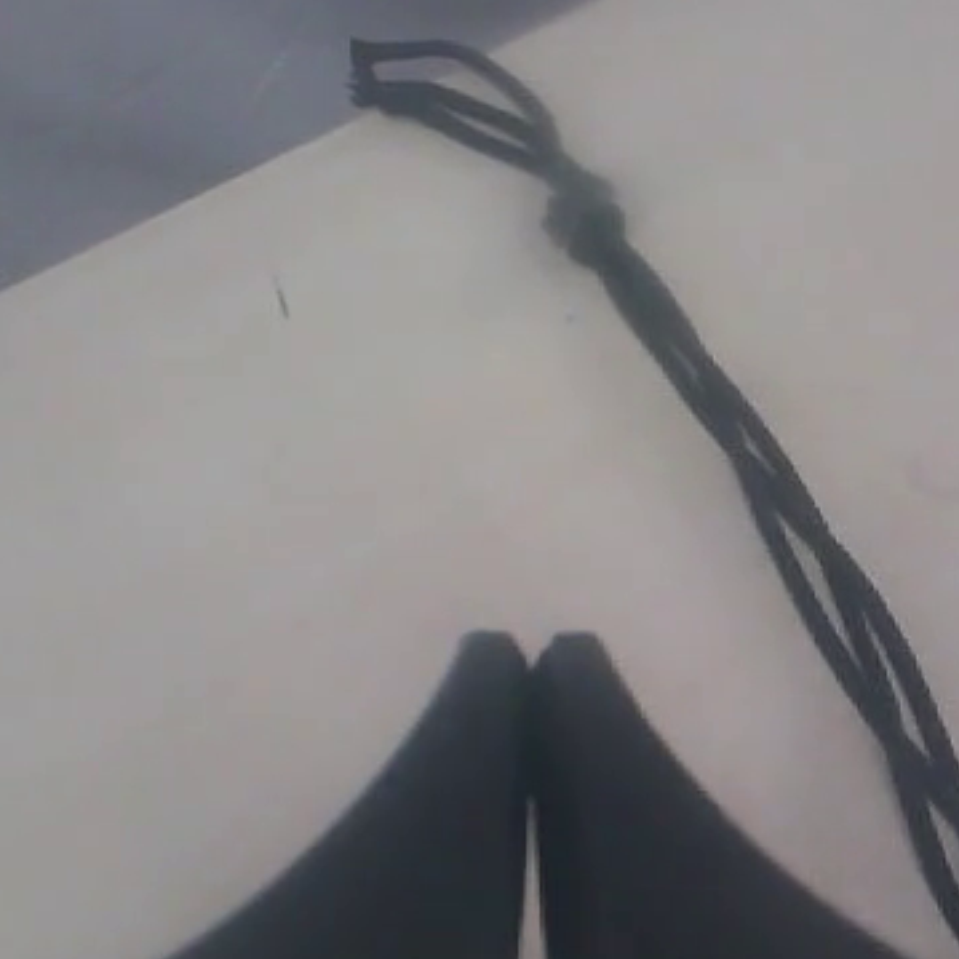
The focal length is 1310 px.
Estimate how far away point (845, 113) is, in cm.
54.5
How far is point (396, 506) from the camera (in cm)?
46.7
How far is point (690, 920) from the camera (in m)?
0.07
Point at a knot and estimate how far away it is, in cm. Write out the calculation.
Location: (586, 220)
Endpoints: (554, 239), (607, 186)
Span in pixels = √((607 - 554)² + (239 - 186)²) = 75 px
Real span ≈ 3.1 cm
Distance = focal length · real span / span in pixels = 1310 · 3.1 / 75 = 54.1 cm
